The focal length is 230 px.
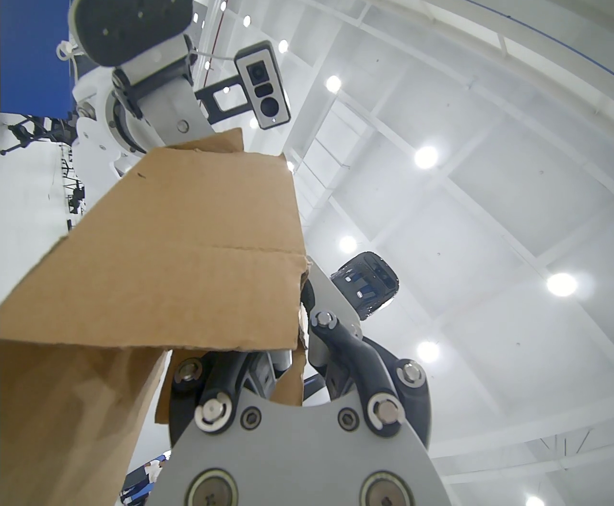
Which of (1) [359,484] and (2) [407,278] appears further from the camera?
(2) [407,278]

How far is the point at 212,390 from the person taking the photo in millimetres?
64

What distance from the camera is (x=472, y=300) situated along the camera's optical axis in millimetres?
4501

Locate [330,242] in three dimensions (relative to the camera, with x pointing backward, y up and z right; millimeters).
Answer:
(-6626, 473, 913)

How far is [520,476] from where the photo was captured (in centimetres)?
426.2

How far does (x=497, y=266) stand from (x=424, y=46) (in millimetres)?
4729

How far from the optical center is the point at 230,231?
0.284 ft

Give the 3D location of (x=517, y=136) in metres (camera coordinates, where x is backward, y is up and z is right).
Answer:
(-3.751, 2.168, 3.865)

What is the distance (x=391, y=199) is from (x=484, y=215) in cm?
190.2

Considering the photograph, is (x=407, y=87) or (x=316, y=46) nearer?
(x=407, y=87)

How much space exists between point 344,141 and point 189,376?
23.492 ft

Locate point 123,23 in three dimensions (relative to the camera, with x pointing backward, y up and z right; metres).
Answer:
(-0.091, 0.106, -0.079)

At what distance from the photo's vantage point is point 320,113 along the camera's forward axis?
21.719 feet

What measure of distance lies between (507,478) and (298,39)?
39.813ft

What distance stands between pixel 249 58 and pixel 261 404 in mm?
248

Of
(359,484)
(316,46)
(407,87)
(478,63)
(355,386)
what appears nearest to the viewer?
(359,484)

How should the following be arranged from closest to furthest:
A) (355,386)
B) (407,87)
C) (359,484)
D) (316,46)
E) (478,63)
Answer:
(359,484) → (355,386) → (478,63) → (407,87) → (316,46)

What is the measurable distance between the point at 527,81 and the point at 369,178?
128.07 inches

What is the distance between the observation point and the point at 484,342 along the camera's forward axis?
4.425 metres

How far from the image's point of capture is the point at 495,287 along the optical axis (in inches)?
167.12

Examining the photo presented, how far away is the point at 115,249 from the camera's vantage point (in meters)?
0.070

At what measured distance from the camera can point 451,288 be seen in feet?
15.878

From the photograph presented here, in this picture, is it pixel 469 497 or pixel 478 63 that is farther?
pixel 469 497
